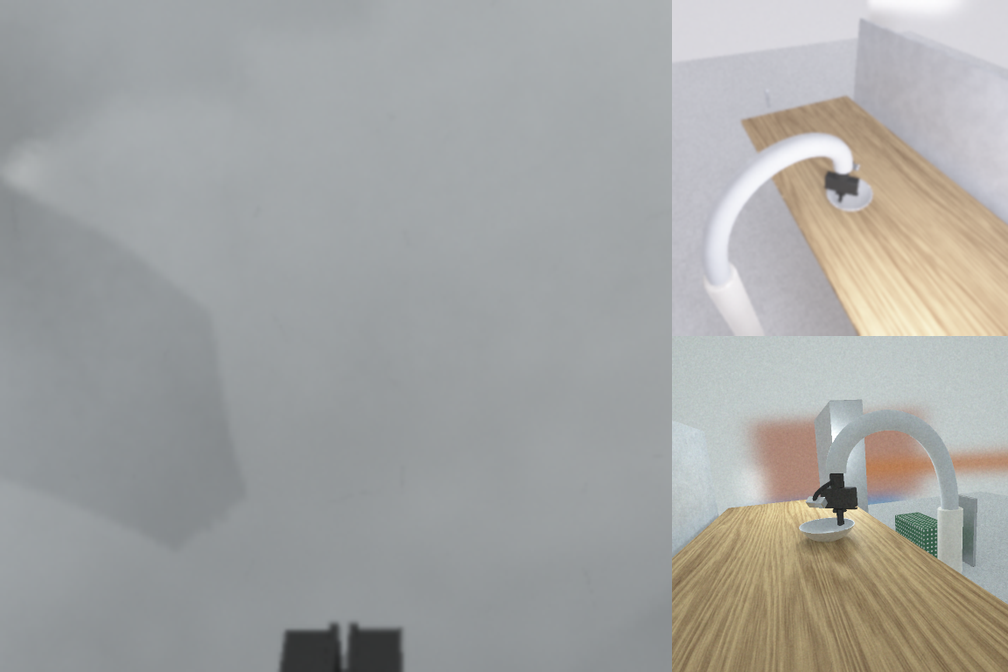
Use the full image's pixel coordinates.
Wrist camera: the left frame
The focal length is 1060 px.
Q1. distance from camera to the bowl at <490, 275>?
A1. The depth of the bowl at <490, 275> is 12.0cm.

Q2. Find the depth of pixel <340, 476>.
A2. Seen from the camera, pixel <340, 476> lies at a depth of 13.4cm.

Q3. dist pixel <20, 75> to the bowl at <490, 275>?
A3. The real-world distance between pixel <20, 75> and the bowl at <490, 275> is approximately 5.1cm.

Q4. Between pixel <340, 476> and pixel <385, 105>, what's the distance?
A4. The distance from pixel <340, 476> to pixel <385, 105> is 4.7cm.

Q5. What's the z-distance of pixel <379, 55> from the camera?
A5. The z-distance from the camera to pixel <379, 55> is 10.9cm.

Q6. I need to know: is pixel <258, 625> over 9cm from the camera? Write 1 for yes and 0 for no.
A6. 1

